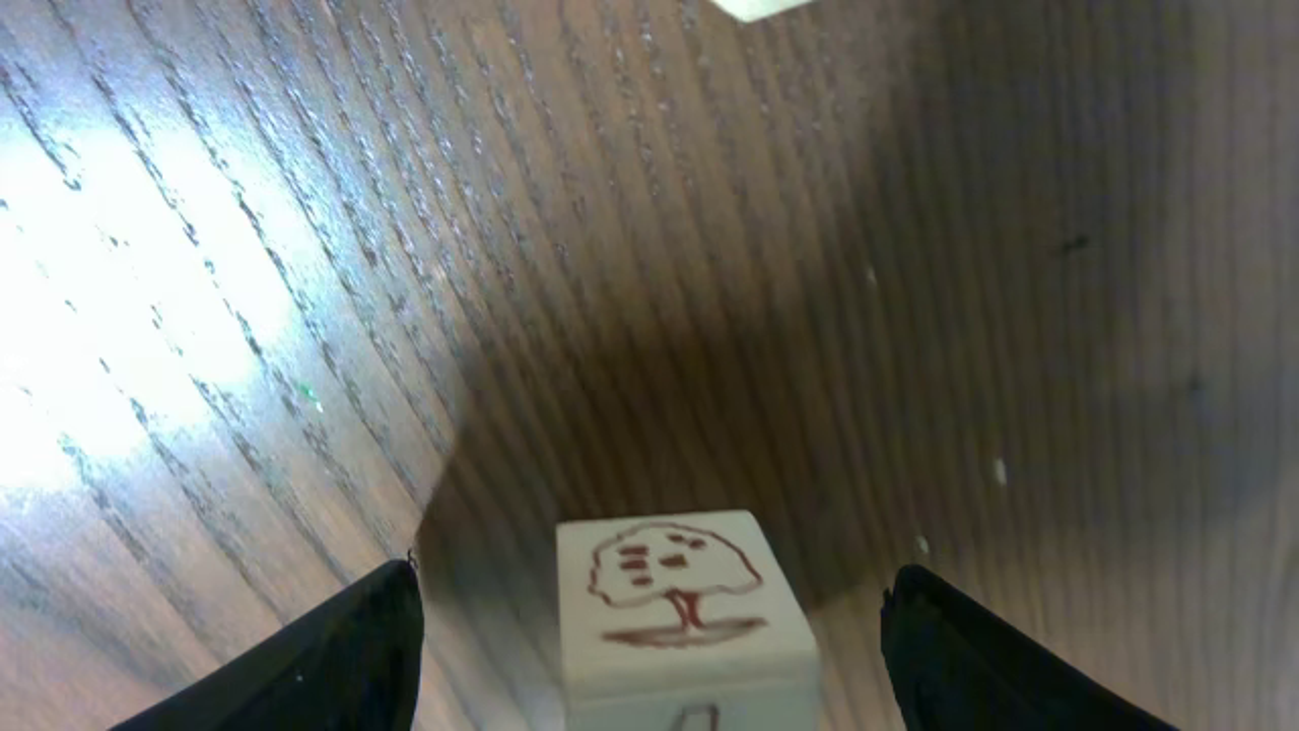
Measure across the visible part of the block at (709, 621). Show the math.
Actual size ≈ 2.9 cm
Opposite edges: (561, 621), (806, 621)
Size in the image = 806 - 561 = 245 px
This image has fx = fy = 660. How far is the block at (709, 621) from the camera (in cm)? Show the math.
Depth = focal length * actual size / size in the image = 660 * 2.9 / 245 = 7.8 cm
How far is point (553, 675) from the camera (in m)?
0.11
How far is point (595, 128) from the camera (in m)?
0.08
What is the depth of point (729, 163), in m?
0.08
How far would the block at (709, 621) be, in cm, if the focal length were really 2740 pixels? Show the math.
Depth = focal length * actual size / size in the image = 2740 * 2.9 / 245 = 32.4 cm
